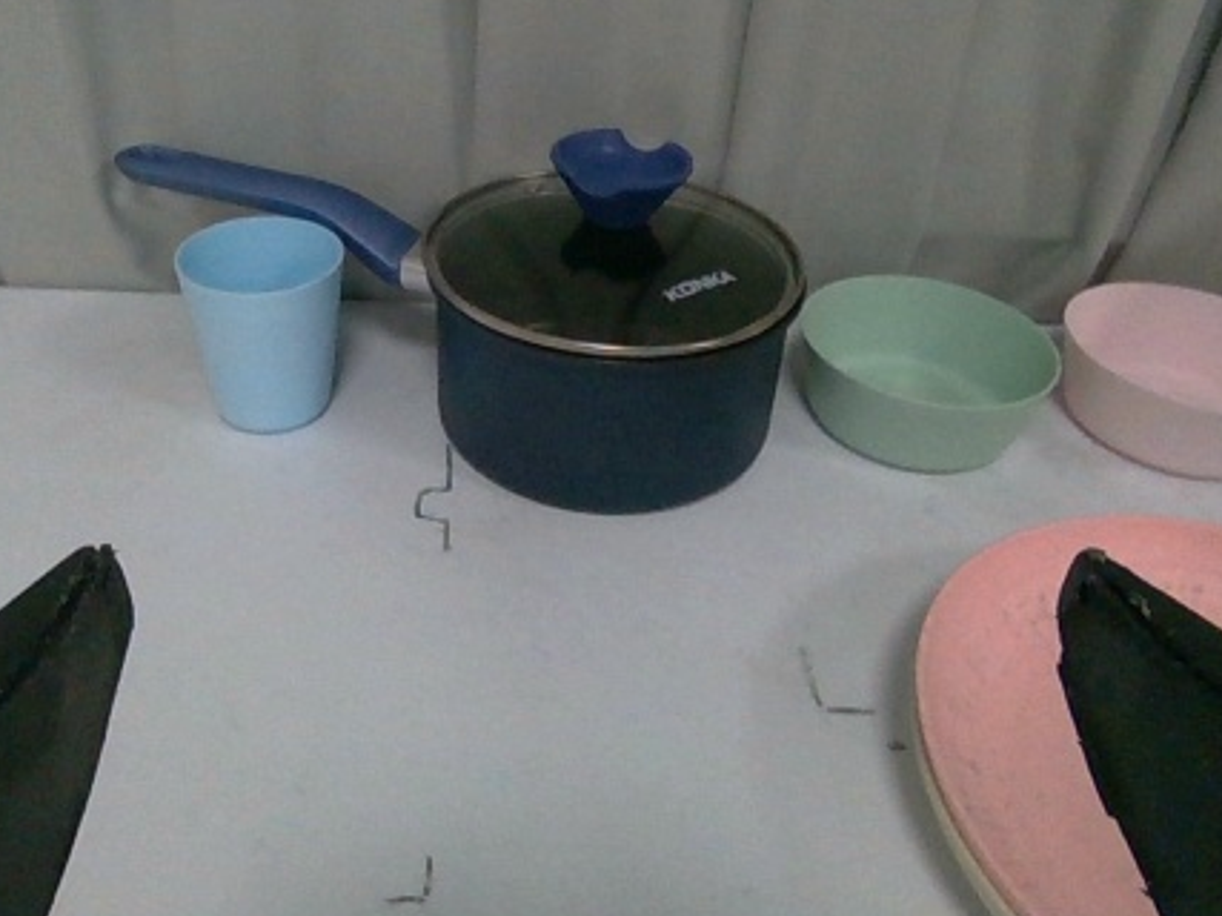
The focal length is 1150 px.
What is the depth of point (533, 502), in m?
0.51
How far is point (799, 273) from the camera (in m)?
0.51
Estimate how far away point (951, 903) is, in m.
0.35
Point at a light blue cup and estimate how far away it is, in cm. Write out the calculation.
Location: (273, 350)
Endpoints: (258, 216), (258, 430)
Apparent span = 430 - 216 = 214 px
Actual span ≈ 10.4 cm
Distance from the camera = focal length × actual span / apparent span = 1150 × 10.4 / 214 = 55.9 cm
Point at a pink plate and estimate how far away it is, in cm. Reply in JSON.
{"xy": [977, 665], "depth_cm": 40.8}
